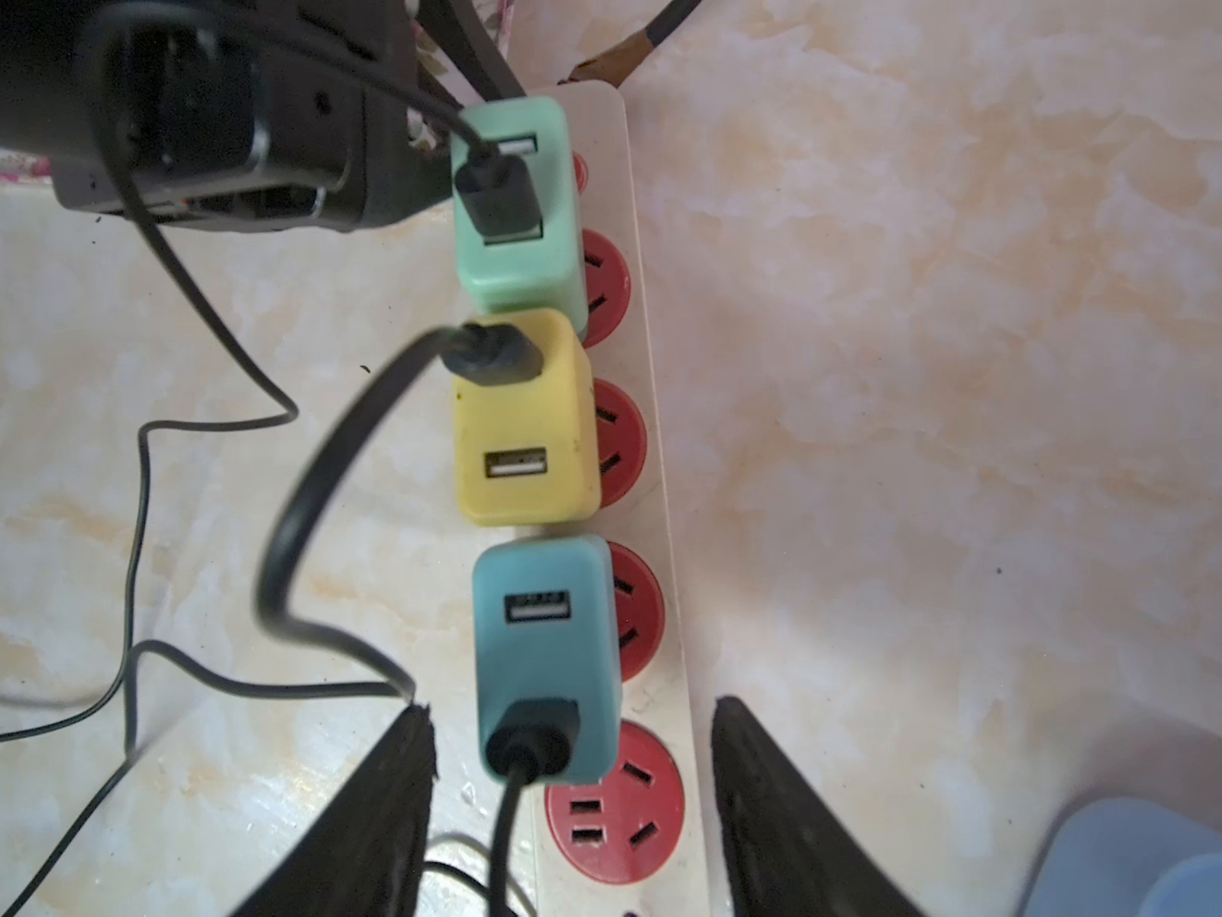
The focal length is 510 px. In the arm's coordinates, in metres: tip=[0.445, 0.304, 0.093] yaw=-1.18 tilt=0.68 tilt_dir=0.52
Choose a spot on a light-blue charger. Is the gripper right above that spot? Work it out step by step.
Light-blue charger: pixel (542, 581)
Where the gripper would land: (575, 735)
Offset right in the image ≈ -0.006 m
Offset up in the image ≈ 0.026 m
Image right, in the arm's axes = (cos(yaw), sin(yaw)) = (cos(-1.18), sin(-1.18)) = (0.381, -0.925)
Image up, in the arm's axes = (-sin(yaw), cos(yaw)) = (0.925, 0.381)
Move = offset right × image right + offset up × image up = -0.006 × (0.381, -0.925) + 0.026 × (0.925, 0.381) = (0.022, 0.015) m
New position = tip + move = (0.445, 0.304) + (0.022, 0.015) = (0.467, 0.319) m
Distance to move = √(0.022² + 0.015²) = 0.027 m
Lined up (within 0.02 m)? 0.027 ≥ 0.02, so no
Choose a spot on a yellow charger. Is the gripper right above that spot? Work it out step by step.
Yellow charger: pixel (527, 475)
Where the gripper would land: (575, 735)
Offset right in the image ≈ -0.010 m
Offset up in the image ≈ 0.045 m
Image right, in the arm's axes = (cos(yaw), sin(yaw)) = (cos(-1.18), sin(-1.18)) = (0.381, -0.925)
Image up, in the arm's axes = (-sin(yaw), cos(yaw)) = (0.925, 0.381)
Move = offset right × image right + offset up × image up = -0.010 × (0.381, -0.925) + 0.045 × (0.925, 0.381) = (0.038, 0.026) m
New position = tip + move = (0.445, 0.304) + (0.038, 0.026) = (0.483, 0.330) m
Distance to move = √(0.038² + 0.026²) = 0.046 m
Lined up (within 0.02 m)? 0.046 ≥ 0.02, so no
